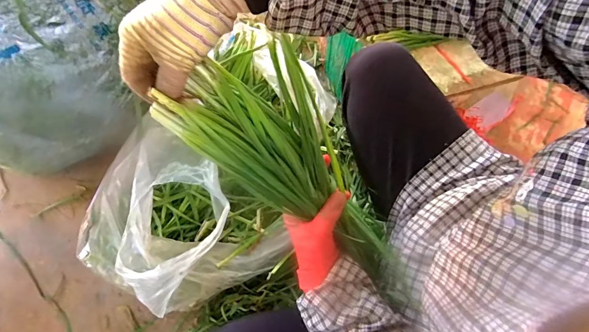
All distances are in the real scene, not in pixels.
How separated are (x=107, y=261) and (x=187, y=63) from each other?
41.4cm

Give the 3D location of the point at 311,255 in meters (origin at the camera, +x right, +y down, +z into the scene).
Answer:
(0.021, 0.110, 0.393)

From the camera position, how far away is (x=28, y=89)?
1.883 feet

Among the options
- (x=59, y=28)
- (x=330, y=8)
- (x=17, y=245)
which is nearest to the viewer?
(x=330, y=8)

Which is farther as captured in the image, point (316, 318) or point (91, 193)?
point (91, 193)

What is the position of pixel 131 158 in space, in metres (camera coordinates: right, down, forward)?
(-0.267, -0.013, 0.523)

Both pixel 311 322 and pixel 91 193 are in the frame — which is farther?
pixel 91 193

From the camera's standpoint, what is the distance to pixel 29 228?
0.808m

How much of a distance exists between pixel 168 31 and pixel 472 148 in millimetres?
441

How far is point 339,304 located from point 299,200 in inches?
5.06

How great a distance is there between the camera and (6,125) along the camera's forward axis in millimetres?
614

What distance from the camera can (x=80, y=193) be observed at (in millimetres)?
845

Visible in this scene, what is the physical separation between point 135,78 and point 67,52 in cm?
40.0

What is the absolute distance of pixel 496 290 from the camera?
239 millimetres

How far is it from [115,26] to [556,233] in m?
0.700

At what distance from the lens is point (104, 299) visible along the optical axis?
74.5 centimetres

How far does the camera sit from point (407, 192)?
49.8 cm

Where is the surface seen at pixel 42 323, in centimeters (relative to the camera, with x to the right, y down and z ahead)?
(-57.1, 35.5, 72.1)

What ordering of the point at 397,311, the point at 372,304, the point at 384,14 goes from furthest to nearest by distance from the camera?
the point at 397,311, the point at 372,304, the point at 384,14

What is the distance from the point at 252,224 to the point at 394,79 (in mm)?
358

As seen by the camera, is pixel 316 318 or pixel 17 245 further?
pixel 17 245

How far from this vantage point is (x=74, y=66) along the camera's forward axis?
1.944ft

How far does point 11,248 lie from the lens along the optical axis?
2.615 feet
